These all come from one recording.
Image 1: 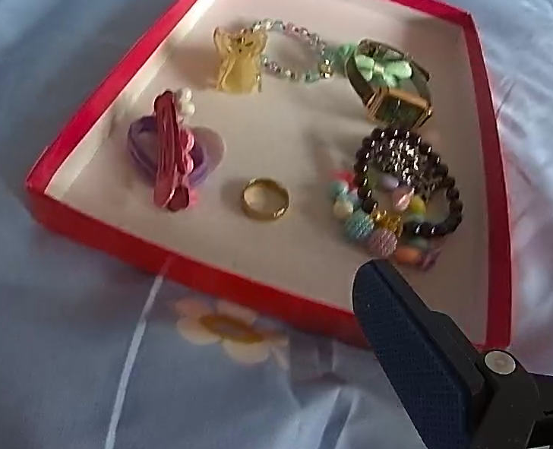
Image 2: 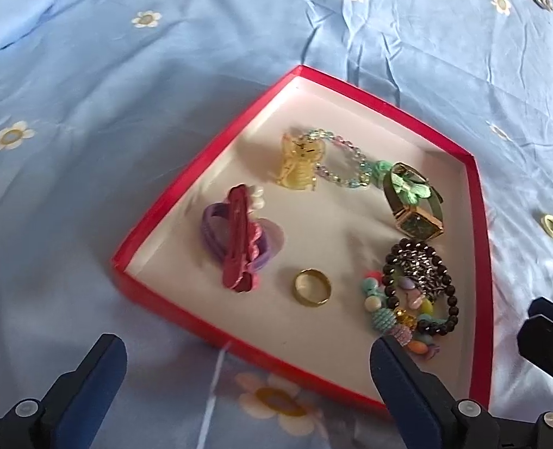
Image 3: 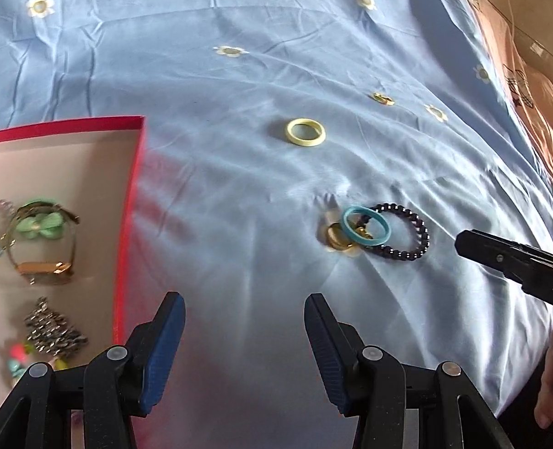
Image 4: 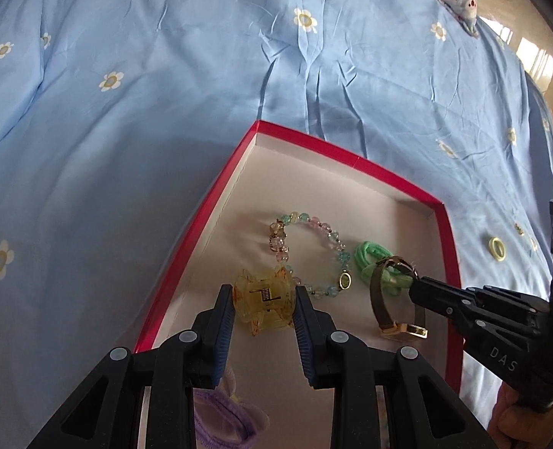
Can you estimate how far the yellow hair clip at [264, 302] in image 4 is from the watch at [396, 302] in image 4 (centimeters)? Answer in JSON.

{"answer_cm": 11.2}

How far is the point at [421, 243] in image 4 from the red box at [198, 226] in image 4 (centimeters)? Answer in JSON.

{"answer_cm": 20.2}

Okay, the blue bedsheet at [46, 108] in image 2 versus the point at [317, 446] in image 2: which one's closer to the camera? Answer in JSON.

{"answer": "point at [317, 446] in image 2"}

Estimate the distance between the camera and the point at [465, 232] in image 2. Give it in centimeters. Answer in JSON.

{"answer_cm": 25.9}

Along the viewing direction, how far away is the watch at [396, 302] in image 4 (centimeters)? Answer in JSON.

{"answer_cm": 15.9}

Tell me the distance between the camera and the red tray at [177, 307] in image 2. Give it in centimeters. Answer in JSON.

{"answer_cm": 13.7}

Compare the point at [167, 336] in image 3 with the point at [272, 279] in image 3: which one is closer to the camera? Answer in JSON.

{"answer": "point at [167, 336] in image 3"}

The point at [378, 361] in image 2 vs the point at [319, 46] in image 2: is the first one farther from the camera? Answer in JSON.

{"answer": false}

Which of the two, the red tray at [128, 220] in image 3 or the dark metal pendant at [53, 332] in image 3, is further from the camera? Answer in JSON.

{"answer": "red tray"}

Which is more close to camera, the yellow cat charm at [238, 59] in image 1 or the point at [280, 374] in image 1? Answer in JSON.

{"answer": "point at [280, 374] in image 1"}

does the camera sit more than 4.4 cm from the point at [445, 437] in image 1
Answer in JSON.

{"answer": true}

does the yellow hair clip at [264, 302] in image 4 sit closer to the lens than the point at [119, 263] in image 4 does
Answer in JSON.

{"answer": true}

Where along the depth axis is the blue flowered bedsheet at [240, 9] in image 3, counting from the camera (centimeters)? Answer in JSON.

{"answer_cm": 36.8}

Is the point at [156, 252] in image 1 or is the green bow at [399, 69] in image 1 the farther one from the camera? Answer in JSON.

{"answer": "green bow at [399, 69] in image 1"}

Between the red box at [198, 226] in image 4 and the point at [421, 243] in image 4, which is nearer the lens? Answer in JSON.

{"answer": "red box at [198, 226] in image 4"}

